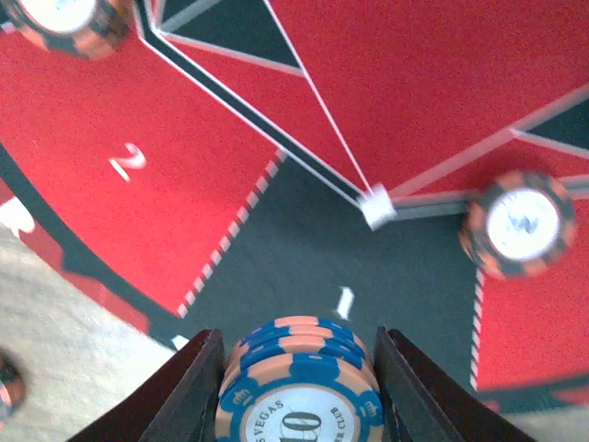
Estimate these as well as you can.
Quick sanity check: the lone chip at (522, 224) more than 0.068 meters out from the camera? Return a boolean.
=> True
Depth check: is pixel (182, 27) in front of pixel (197, 331) from the camera's point of view? Return a boolean.
=> True
Say the depth of pixel (405, 239). [meters] Leave out the unit.
=> 0.154
How far from the camera would you say pixel (39, 177) is? [meters] Leave out the unit.
=> 0.151
What's the distance to pixel (315, 98) from the camera position? [meters] Leave out the unit.
=> 0.141
